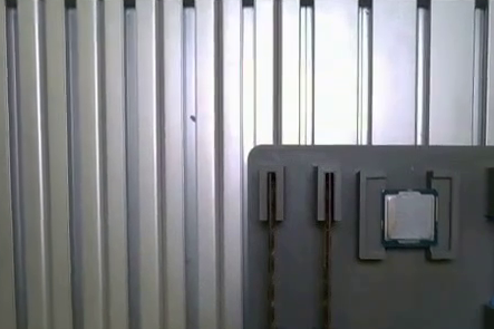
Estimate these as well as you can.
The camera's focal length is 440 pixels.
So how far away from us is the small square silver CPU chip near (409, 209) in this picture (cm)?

28.2 centimeters

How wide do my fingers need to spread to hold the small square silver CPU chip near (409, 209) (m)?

0.033 meters

